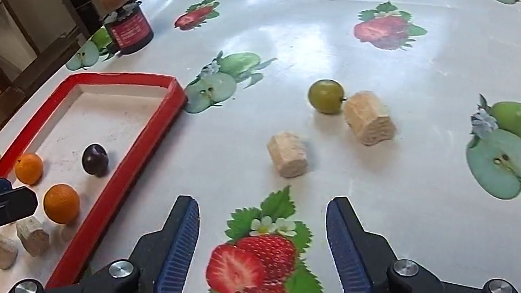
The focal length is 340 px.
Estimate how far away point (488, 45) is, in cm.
25.8
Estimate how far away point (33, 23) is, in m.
1.758
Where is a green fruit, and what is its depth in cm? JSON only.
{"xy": [501, 162], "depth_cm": 18.3}
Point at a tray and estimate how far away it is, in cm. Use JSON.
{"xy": [125, 113], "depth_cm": 33.7}
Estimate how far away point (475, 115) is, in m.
0.214
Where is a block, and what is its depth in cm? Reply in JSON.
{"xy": [367, 118], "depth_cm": 21.4}
